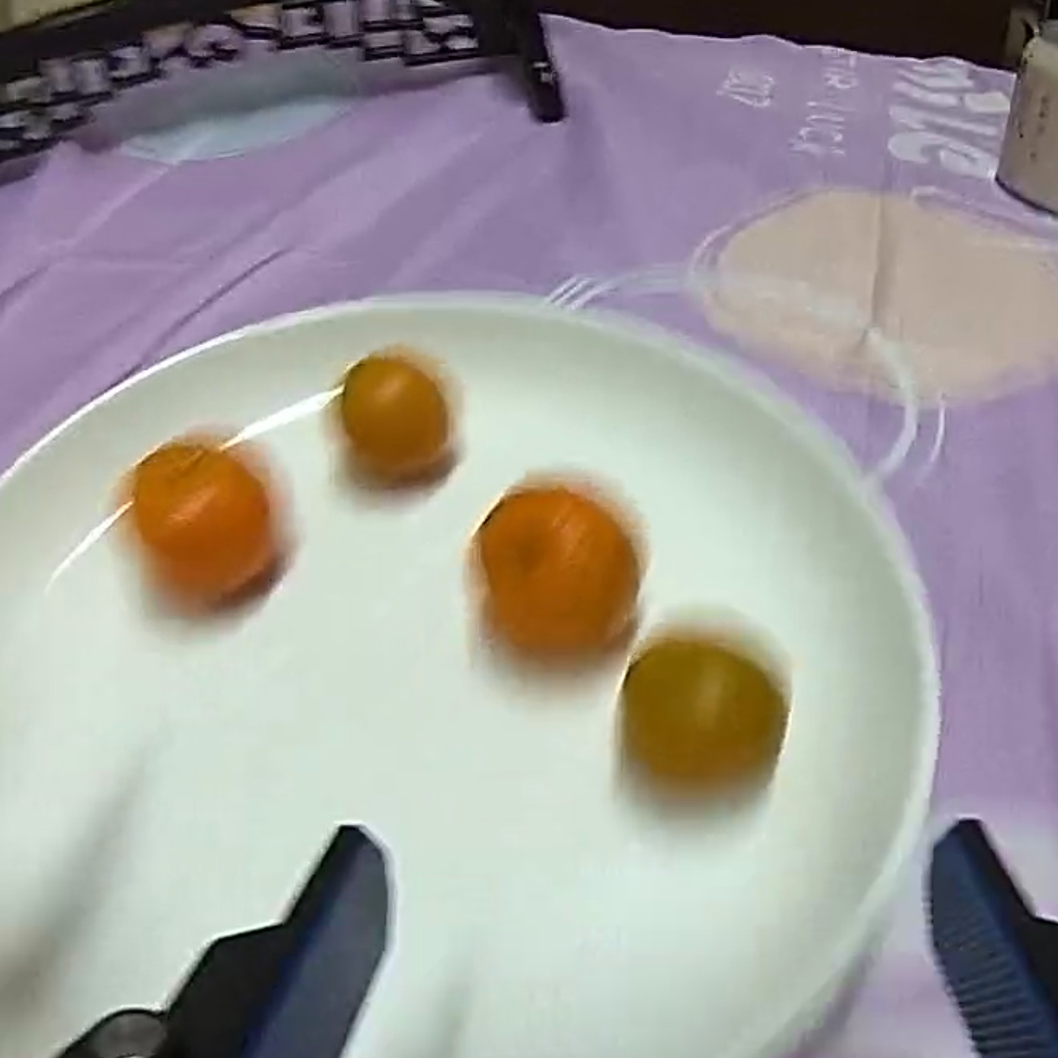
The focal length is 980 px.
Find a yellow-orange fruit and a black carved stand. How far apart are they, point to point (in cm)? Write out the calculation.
Yellow-orange fruit: at (704, 722), depth ≈ 19.5 cm
Black carved stand: at (233, 27), depth ≈ 45.7 cm
Offset in the image plane ≈ 43.2 cm
Depth offset = 45.7 − 19.5 = 26.2 cm
Total distance = √(offset in the image plane² + depth offset²) = √(43.2² + 26.2²) = 50.5 cm
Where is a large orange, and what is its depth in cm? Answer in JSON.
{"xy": [201, 514], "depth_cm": 22.7}
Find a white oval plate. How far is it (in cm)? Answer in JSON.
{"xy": [169, 857], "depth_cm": 19.7}
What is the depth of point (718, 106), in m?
0.50
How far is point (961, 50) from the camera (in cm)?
100.3
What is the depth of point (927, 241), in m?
0.40
